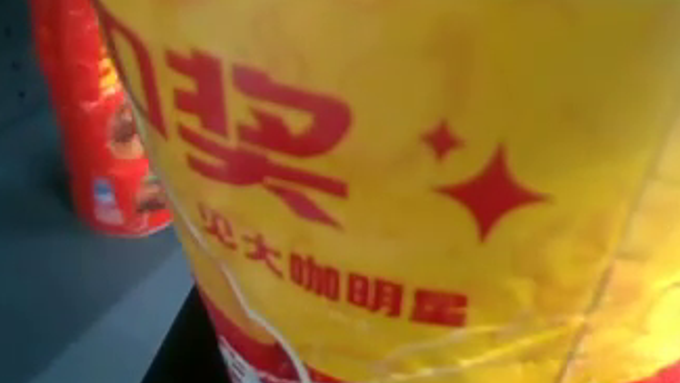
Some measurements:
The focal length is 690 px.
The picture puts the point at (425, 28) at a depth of 0.036 metres.
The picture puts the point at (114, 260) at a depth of 0.394 metres.
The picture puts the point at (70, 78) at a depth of 0.324 metres.
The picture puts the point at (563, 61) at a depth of 0.036 metres.
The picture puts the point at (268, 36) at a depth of 0.039 metres.
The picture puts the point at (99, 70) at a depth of 0.318 metres.
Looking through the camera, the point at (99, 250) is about 0.397 metres away.
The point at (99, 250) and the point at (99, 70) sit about 0.122 metres from each other.
